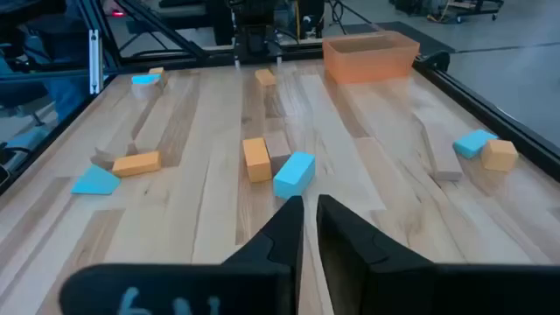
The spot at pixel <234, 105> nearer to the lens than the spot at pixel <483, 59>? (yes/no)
Yes.
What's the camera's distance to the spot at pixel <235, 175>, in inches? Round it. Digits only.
15
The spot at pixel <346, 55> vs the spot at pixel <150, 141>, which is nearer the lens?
spot at pixel <150, 141>
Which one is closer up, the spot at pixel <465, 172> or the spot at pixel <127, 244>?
spot at pixel <127, 244>
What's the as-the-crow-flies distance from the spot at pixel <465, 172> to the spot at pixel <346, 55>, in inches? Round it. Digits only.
13
